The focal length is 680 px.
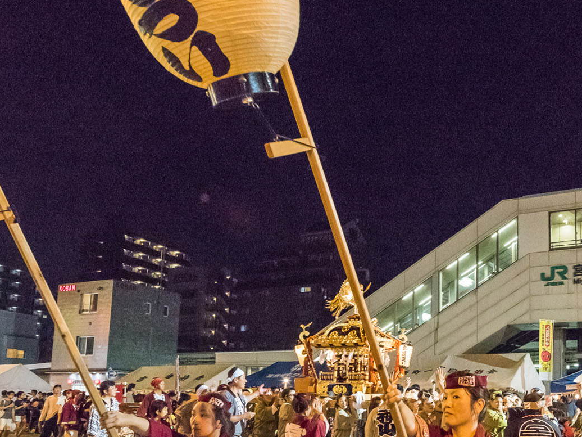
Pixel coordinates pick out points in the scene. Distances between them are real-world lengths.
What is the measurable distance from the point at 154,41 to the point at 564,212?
29462 millimetres

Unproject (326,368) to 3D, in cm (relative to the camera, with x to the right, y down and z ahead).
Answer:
(88, 375, 1704)

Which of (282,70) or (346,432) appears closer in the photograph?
(282,70)

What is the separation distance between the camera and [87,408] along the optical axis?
1688 cm

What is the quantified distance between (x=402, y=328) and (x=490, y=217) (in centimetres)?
695

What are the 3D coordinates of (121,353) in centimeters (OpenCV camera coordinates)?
(-1172, 932, 4705)

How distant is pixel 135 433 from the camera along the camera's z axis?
3.35m

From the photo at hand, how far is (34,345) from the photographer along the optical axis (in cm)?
5994

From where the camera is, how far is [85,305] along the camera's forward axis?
4712 centimetres

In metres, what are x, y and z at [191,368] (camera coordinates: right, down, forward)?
(-5.81, 8.77, 39.72)

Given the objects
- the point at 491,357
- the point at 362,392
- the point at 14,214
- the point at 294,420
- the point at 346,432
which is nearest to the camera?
the point at 14,214

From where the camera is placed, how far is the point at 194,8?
342 centimetres

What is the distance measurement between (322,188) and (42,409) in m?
25.0

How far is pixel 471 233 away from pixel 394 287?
195 inches

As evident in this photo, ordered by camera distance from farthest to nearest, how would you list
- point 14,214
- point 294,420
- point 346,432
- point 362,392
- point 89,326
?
point 89,326 > point 362,392 > point 346,432 > point 294,420 > point 14,214

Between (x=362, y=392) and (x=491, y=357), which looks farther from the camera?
(x=491, y=357)

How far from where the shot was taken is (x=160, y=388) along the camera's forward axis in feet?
42.1

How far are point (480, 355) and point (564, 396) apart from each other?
811cm

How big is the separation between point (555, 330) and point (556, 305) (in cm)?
173

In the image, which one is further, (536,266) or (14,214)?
(536,266)

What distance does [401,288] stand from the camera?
34998 millimetres

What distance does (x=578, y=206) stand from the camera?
97.8 feet

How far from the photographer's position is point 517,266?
30.7 meters
